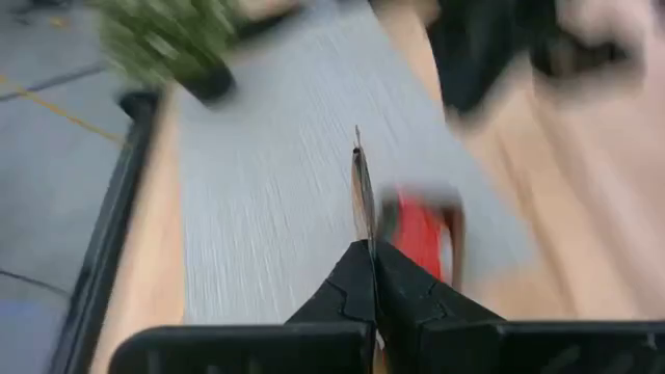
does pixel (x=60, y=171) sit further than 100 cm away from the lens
Yep.
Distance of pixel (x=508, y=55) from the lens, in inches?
7.3 in.
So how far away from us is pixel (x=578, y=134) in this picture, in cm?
34.7 cm, roughly.
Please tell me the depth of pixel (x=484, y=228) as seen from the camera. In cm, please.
Roughly 32.5 cm from the viewpoint.
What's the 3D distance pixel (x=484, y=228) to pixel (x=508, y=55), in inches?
They're about 7.3 in apart.
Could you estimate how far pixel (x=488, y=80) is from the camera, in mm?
Somewhere near 183 mm.
